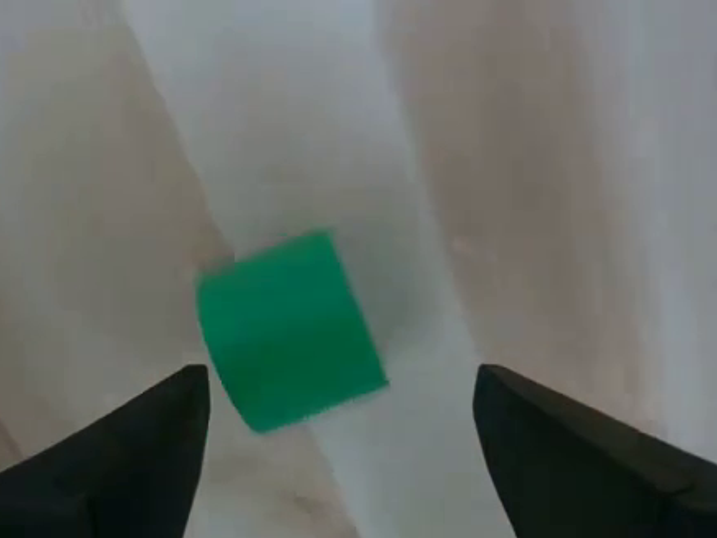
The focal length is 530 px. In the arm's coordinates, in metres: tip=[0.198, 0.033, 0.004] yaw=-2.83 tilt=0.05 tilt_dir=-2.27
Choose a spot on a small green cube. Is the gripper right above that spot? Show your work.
Small green cube: pixel (287, 333)
Spot straight below the gripper: (345, 388)
Error right in the image ≈ -0.012 m
Error up in the image ≈ 0.015 m
Image right, in the arm's axes = (cos(yaw), sin(yaw)) = (cos(-2.83), sin(-2.83)) = (-0.952, -0.307)
Image up, in the arm's axes = (-sin(yaw), cos(yaw)) = (0.307, -0.952)
Move = error right × image right + error up × image up = -0.012 × (-0.952, -0.307) + 0.015 × (0.307, -0.952) = (0.016, -0.011) m
Target = tip + move = (0.198, 0.033) + (0.016, -0.011) = (0.214, 0.022) m
Distance to move = √(0.016² + (-0.011)²) = 0.019 m
Lined up (within 0.02 m)? 0.019 < 0.02, so yes
